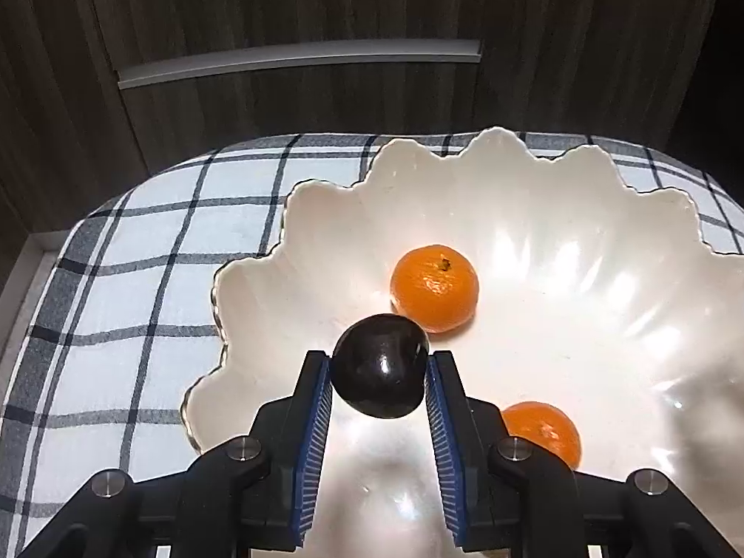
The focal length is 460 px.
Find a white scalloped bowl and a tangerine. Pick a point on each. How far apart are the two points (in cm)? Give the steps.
White scalloped bowl: at (611, 314), depth ≈ 24.1 cm
Tangerine: at (434, 281), depth ≈ 22.0 cm
Offset in the image plane ≈ 11.2 cm
Depth offset = 24.1 - 22.0 = 2.1 cm
Total distance = √(offset in the image plane² + depth offset²) = √(11.2² + 2.1²) = 11.4 cm
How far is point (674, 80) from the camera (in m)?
0.660
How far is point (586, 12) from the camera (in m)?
0.590
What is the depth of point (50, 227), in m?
0.829
